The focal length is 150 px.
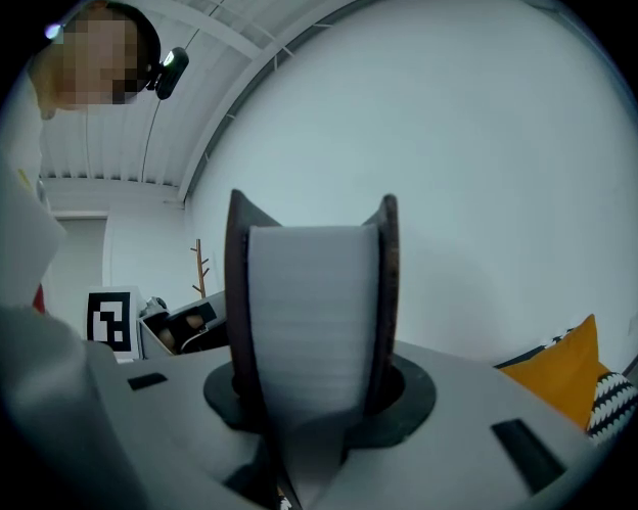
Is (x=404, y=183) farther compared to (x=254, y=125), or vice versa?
(x=254, y=125)

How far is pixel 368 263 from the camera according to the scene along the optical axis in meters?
0.060

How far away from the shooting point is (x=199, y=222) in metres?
1.354

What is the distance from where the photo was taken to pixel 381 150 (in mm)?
414

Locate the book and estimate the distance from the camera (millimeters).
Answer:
(313, 300), 59 millimeters

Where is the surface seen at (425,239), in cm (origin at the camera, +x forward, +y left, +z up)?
(36.7, -28.8, 4.1)

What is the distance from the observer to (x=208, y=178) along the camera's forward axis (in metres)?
1.256

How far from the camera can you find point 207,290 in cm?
127.1

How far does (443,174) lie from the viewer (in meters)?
0.326

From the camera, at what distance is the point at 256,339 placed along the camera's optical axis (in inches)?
2.34

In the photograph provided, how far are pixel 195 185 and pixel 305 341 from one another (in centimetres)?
229.7

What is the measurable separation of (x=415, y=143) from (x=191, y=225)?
2.179 metres

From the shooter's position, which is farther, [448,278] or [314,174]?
[314,174]

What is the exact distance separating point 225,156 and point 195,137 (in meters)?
0.591

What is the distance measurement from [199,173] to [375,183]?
2.033 m

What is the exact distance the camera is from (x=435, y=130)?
0.317m

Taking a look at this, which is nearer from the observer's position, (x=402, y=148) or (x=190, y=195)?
(x=402, y=148)

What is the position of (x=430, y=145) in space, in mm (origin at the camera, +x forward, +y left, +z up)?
(333, -325, 318)
